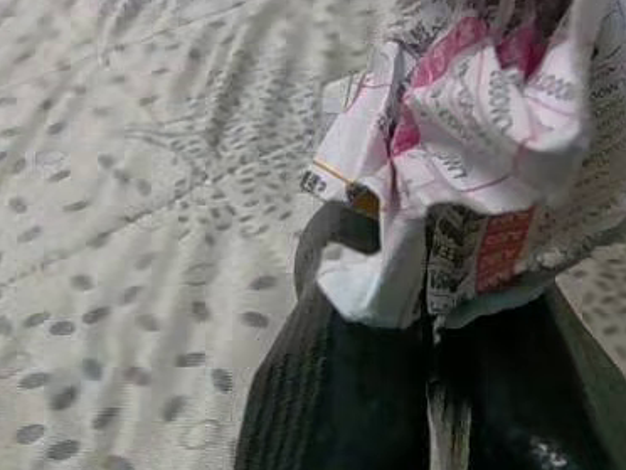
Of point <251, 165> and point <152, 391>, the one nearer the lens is point <152, 391>.
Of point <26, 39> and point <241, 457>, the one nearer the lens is point <241, 457>.
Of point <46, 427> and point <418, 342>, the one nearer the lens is point <418, 342>.
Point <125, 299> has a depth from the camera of 23.3 cm.
